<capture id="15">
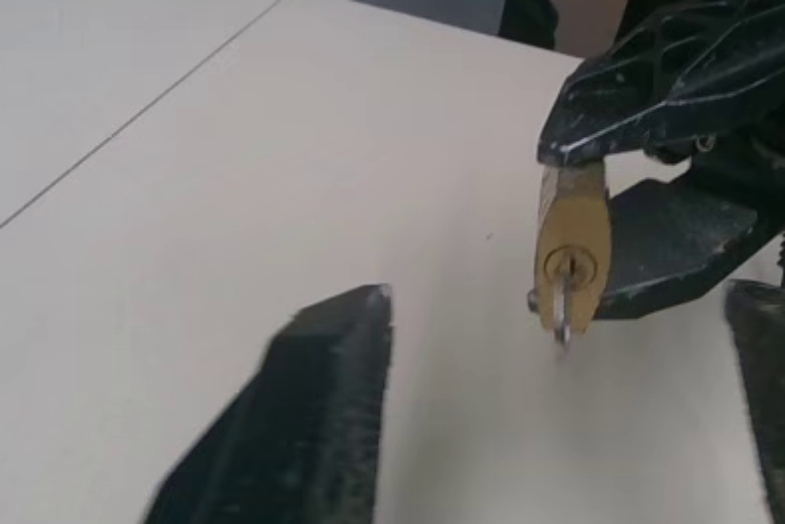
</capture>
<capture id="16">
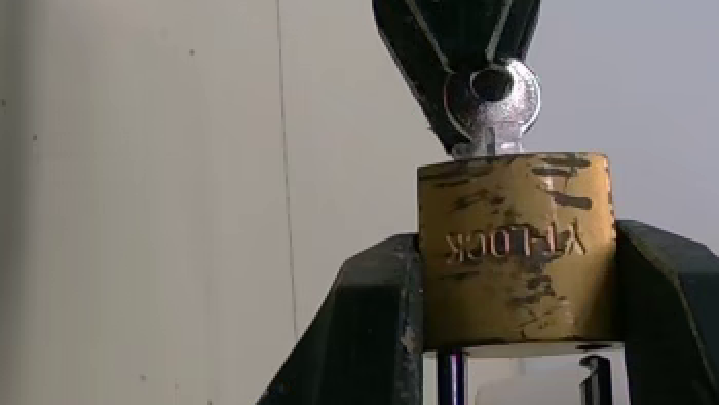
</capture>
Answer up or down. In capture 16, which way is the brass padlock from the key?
down
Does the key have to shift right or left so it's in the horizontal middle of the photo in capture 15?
left
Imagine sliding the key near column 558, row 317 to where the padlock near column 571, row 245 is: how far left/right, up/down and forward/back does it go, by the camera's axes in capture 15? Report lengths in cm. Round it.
right 0, then up 1, then back 0
